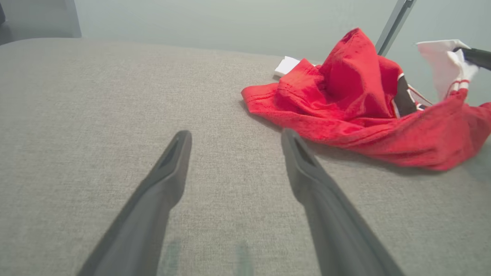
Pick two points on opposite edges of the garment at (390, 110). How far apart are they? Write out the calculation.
Actual span ~ 23.9 cm
Edges: (295, 66), (477, 152)
Span in pixels = sqrt((477 - 295)**2 + (152 - 66)**2) = 201 px
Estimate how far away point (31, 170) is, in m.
0.165
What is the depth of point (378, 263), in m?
0.053
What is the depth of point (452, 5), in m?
0.672
